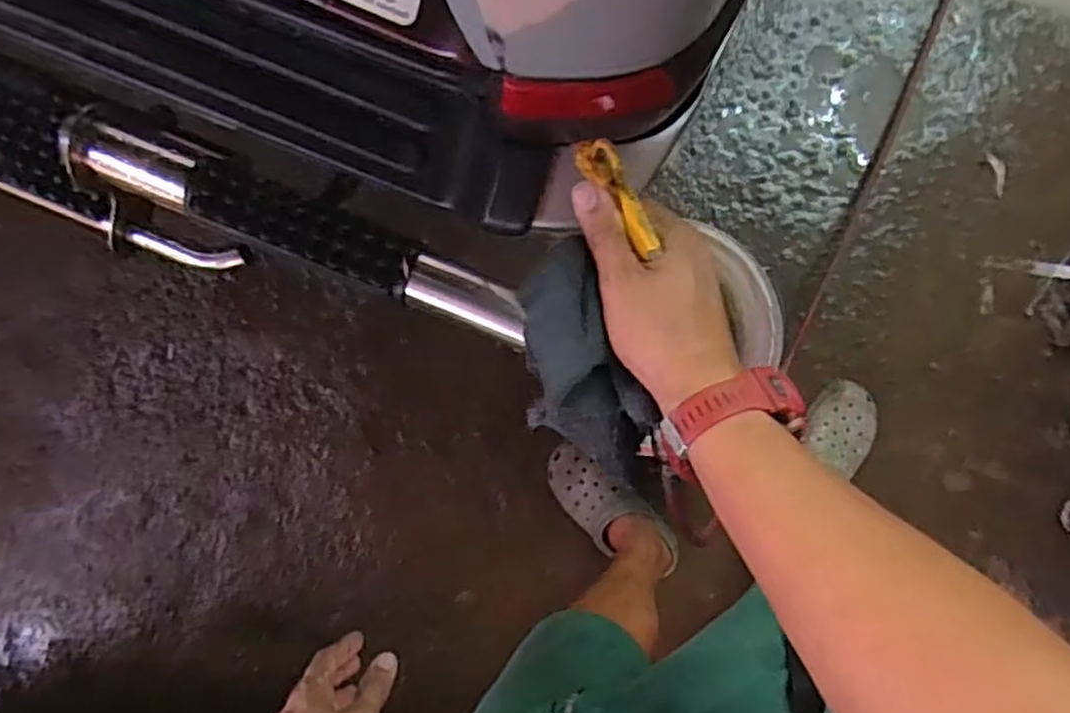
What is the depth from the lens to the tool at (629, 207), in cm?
44.0
